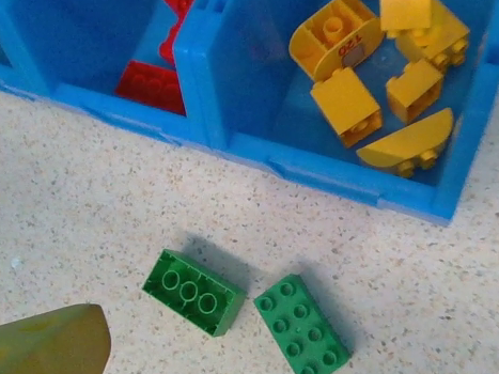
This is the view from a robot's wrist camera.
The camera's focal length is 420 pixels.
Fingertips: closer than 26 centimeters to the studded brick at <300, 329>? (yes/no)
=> Yes.
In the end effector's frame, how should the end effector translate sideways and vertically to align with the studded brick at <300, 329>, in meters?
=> Left: 0.007 meters, down: 0.131 meters.
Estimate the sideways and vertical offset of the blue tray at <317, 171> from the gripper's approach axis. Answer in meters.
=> Right: 0.004 meters, down: 0.037 meters.
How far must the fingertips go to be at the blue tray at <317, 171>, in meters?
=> About 0.156 meters.
